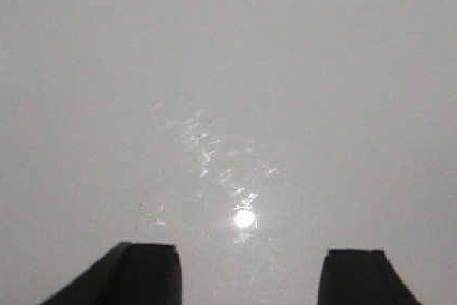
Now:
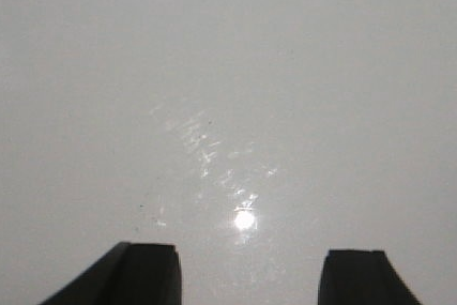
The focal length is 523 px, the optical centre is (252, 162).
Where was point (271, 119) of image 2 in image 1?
[271, 118]
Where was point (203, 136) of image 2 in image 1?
[203, 134]
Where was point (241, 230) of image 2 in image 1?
[241, 229]
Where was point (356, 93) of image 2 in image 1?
[356, 92]
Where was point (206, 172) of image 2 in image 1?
[205, 171]
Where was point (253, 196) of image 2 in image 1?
[252, 195]
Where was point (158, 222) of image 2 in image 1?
[158, 220]
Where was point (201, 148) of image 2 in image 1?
[201, 146]
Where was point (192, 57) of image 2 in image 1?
[191, 55]
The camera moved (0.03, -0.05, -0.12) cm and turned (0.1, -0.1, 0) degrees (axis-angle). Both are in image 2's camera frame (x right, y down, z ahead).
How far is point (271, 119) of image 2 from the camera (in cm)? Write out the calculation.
Same point in image 1: (271, 118)
Lens distortion: small
Corrected for the turn = (271, 118) rotated by (-0.1, 0.1, 0) degrees = (272, 119)
Parallax in x = 272 - 271 = 1 px, too small to triangulate
Depth by eye ≈ 46.4 cm
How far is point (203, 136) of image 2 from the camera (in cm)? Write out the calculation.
Same point in image 1: (203, 134)
Lens distortion: small
Corrected for the turn = (203, 134) rotated by (-0.1, 0.1, 0) degrees = (204, 135)
Parallax in x = 204 - 203 = 1 px, too small to triangulate
Depth by eye ≈ 46.1 cm
